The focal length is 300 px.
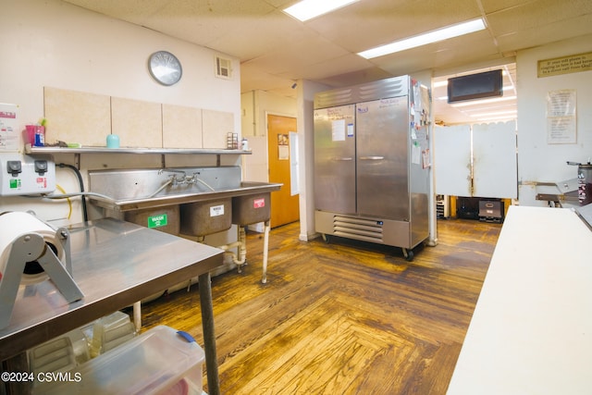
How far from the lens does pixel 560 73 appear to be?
3000 mm

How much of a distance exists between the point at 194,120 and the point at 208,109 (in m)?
0.21

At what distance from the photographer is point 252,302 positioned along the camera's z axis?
2500 mm

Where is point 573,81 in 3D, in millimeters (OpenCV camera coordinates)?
(2776, -1155, 2949)

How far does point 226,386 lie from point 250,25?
2.61 meters

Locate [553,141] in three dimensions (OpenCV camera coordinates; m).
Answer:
(2.68, -0.58, 3.08)

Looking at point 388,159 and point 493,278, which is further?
point 388,159

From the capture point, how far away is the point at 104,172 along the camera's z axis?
7.34ft

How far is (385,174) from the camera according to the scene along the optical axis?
11.4 ft

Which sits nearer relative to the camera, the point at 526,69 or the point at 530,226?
the point at 530,226

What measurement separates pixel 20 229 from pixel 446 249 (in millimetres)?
4180

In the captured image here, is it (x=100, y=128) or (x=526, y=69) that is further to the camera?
(x=526, y=69)

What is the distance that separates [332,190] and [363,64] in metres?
1.63

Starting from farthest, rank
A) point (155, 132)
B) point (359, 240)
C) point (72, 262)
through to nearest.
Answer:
point (359, 240) → point (155, 132) → point (72, 262)

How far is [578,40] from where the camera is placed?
2883 mm

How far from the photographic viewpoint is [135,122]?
94.8 inches

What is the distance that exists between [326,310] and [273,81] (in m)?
3.30

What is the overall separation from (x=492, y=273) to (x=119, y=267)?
1.19 m

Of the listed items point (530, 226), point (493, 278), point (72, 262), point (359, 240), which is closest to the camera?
point (493, 278)

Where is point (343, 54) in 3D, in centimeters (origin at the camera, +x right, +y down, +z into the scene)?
(53, -158, 326)

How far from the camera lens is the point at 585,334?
55 cm

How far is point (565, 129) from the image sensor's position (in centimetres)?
301

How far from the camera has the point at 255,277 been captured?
3.04 m
